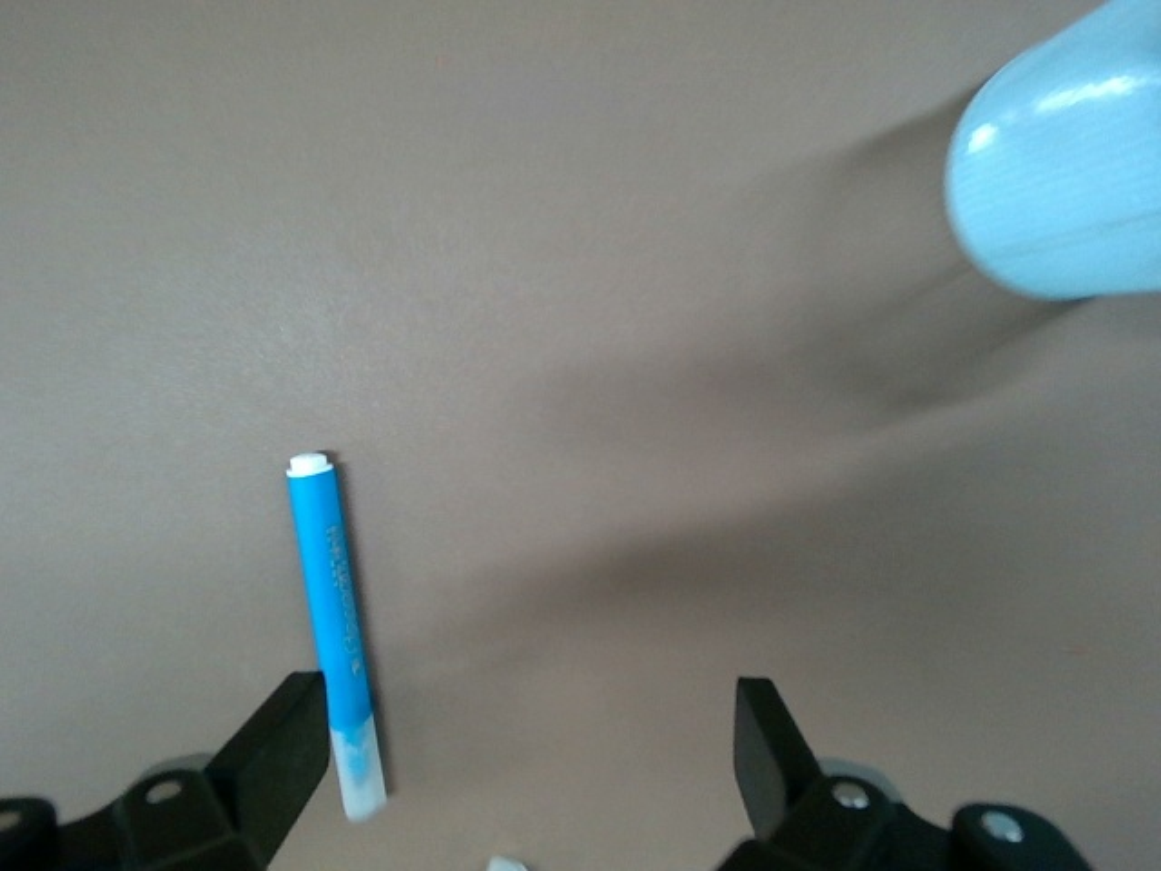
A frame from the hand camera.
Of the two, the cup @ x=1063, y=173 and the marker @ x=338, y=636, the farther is the marker.
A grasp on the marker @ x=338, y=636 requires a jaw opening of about 1.6 cm.
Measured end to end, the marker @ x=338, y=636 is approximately 13.6 cm.
